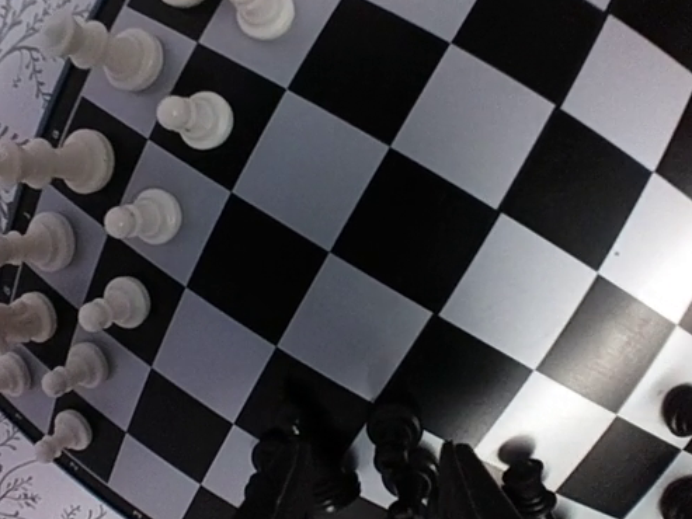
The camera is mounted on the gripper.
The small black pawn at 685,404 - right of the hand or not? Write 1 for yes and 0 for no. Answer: 1
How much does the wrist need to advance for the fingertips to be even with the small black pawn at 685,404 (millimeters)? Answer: Looks like 18 mm.
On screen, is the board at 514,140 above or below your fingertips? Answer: In the frame, the board at 514,140 is above the fingertips.
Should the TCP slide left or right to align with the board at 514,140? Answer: My answer: right.
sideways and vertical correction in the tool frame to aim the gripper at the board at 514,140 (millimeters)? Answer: Go 35 mm right and 55 mm up.
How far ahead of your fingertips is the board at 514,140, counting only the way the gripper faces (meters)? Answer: 0.05 m forward.
